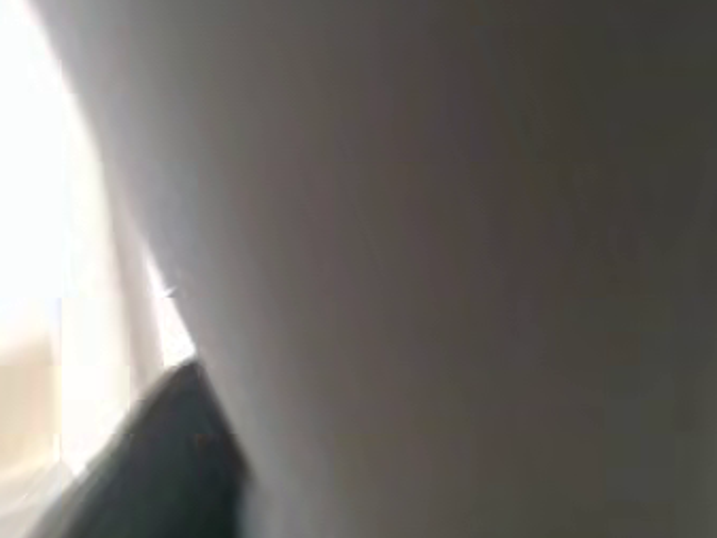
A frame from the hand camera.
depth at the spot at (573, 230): 40 mm
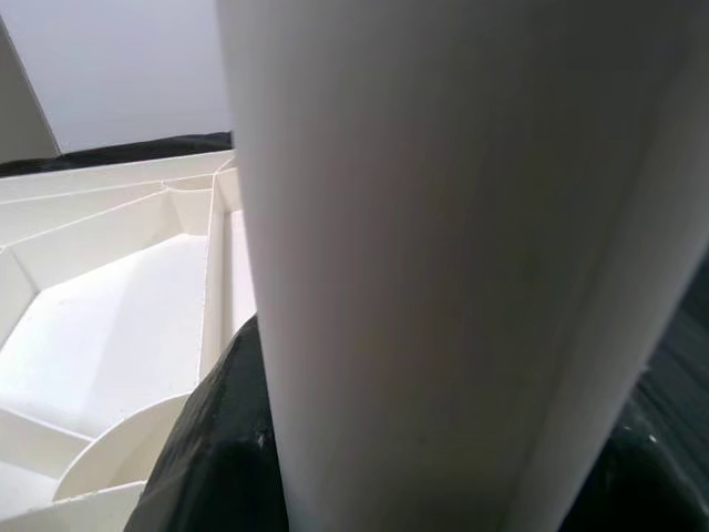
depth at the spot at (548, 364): 54 mm
